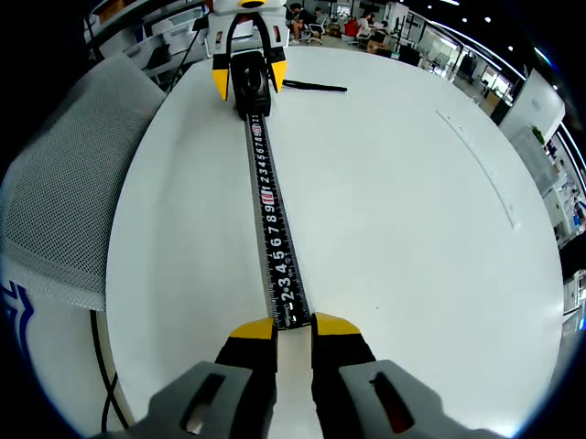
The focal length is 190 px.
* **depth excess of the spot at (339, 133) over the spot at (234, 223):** 5.6 centimetres.
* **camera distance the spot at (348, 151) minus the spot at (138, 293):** 7.6 centimetres.
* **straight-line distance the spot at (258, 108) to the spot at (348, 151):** 12.1 centimetres.
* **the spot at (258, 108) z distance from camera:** 20.4 centimetres.
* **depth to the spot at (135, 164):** 19.0 centimetres.
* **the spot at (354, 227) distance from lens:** 15.9 centimetres.
